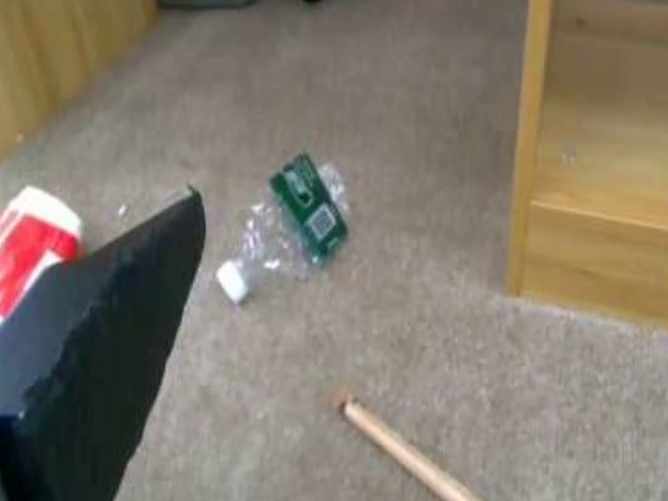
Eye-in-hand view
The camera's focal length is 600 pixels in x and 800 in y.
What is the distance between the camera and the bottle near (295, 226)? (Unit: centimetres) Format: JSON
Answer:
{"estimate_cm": 62.7}
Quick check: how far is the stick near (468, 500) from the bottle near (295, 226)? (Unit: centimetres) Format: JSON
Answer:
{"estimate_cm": 27.7}
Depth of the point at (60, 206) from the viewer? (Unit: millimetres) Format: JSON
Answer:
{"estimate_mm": 665}
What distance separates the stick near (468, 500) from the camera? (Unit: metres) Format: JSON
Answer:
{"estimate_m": 0.455}
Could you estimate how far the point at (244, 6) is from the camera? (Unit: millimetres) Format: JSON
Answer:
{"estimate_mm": 1057}
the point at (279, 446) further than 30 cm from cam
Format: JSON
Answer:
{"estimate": true}
